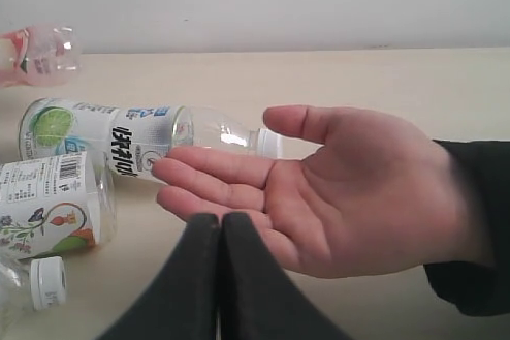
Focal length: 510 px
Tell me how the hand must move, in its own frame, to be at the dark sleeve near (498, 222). right 11.9 cm, down 4.7 cm, forward 8.2 cm
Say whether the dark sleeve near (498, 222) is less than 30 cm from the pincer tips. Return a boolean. true
